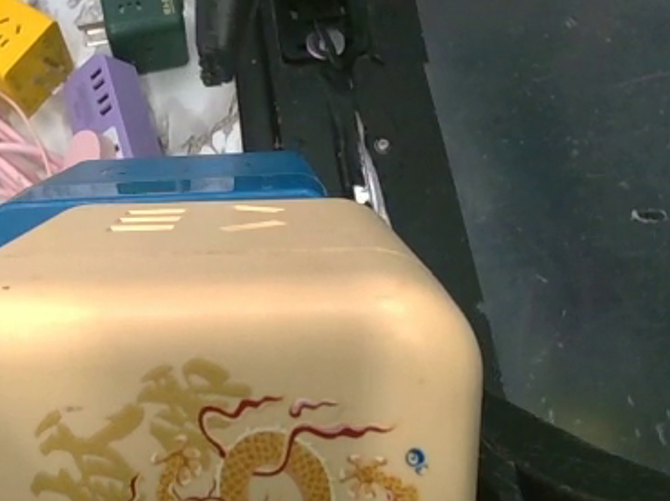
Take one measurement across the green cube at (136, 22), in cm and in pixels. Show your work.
True size ≈ 5.6 cm
Edges: (105, 28), (182, 15)
Apparent size = √((182 − 105)² + (28 − 15)²) = 78 px
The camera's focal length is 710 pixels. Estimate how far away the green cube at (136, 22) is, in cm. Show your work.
Depth = focal length × true size / apparent size = 710 × 5.6 / 78 = 51.0 cm
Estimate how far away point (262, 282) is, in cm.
6.4
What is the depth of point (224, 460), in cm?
6.0
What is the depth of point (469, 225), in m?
0.512
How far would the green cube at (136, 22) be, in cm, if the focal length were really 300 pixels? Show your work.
Depth = focal length × true size / apparent size = 300 × 5.6 / 78 = 21.5 cm
